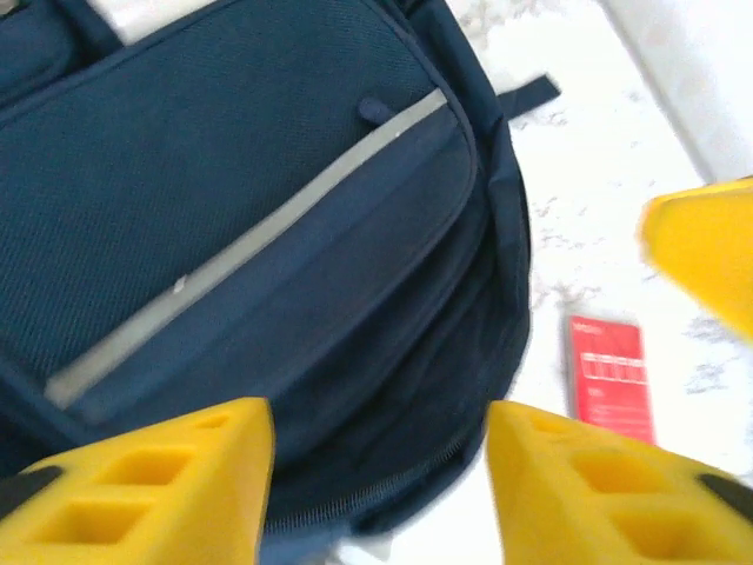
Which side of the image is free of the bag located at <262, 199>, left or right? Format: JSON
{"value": "right"}
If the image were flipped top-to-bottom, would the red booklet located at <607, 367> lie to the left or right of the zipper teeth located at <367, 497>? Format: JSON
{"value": "right"}
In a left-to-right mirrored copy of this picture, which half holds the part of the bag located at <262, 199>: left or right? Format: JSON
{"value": "right"}
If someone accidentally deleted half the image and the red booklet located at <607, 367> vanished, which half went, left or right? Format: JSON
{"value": "right"}
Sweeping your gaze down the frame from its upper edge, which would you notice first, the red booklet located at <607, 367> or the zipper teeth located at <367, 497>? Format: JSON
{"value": "the red booklet"}
